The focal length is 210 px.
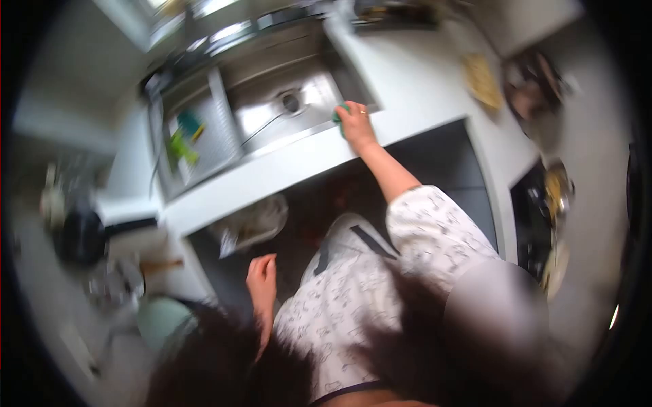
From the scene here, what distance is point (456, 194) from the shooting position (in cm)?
93.2

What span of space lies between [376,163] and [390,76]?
0.307m

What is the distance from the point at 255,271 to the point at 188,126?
519 millimetres

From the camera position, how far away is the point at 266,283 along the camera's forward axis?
1.355 feet

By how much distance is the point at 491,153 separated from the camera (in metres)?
0.568

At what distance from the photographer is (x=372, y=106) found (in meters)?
0.544

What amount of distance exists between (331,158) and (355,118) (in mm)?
118

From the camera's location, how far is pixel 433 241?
21.7 centimetres

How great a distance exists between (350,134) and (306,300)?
37.2cm

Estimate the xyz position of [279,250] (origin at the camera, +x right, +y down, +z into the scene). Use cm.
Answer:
(-26.7, 35.3, 120.3)

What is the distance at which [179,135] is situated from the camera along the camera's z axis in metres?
0.564

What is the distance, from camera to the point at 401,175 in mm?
381

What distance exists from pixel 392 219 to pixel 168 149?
69.7 cm

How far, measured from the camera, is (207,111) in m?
0.583

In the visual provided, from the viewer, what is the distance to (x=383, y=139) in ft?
1.816

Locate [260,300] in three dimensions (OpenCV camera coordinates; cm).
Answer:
(-13.3, 23.0, 38.2)

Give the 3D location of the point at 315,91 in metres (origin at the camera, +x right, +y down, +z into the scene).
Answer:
(-0.032, -0.369, 0.712)
